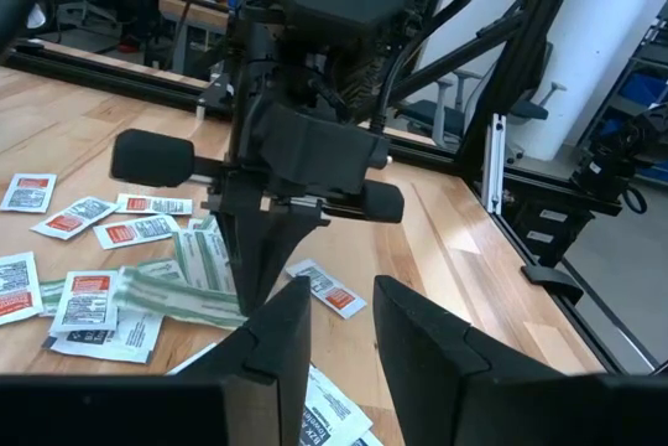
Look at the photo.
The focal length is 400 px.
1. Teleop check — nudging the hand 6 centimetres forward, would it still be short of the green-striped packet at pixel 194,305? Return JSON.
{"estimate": true}
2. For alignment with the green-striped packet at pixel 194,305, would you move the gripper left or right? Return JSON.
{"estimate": "left"}
